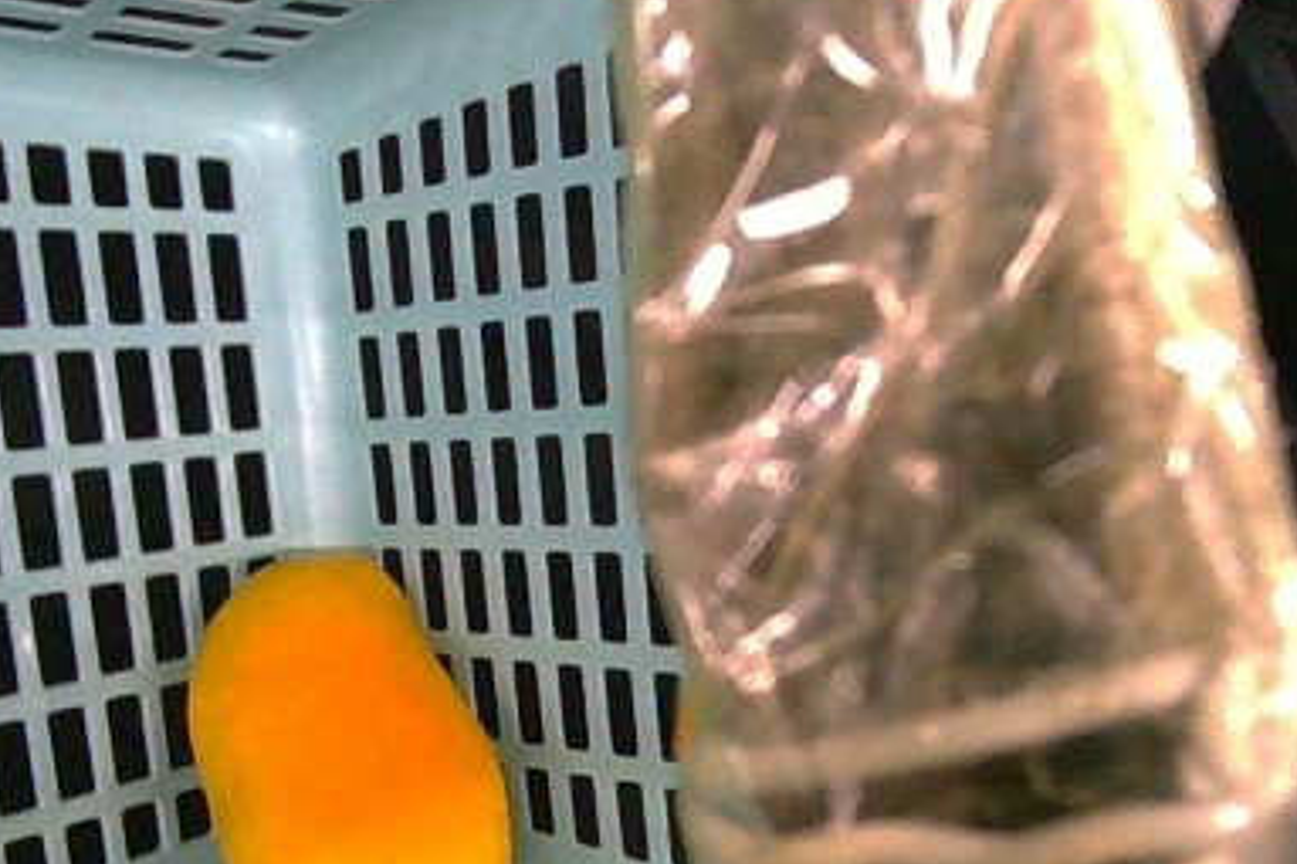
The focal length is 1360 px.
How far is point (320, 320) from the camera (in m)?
0.34
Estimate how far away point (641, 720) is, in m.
0.29
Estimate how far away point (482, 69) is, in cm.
28.7
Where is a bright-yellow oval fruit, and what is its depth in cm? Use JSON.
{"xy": [340, 750], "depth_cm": 28.9}
